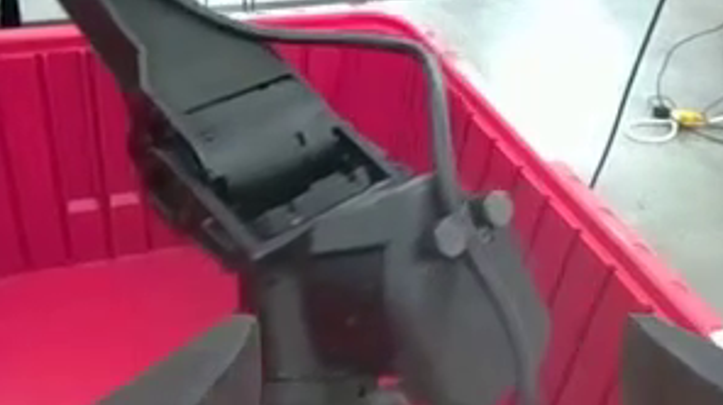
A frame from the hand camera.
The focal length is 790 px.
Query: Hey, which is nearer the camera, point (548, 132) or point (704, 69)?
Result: That's point (548, 132).
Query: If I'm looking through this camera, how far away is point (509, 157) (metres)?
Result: It's about 0.50m away.
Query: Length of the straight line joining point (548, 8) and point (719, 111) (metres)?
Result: It's about 0.85m.
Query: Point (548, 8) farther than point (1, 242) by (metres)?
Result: It's 2.61m farther away.
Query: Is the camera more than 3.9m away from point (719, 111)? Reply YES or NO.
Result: NO
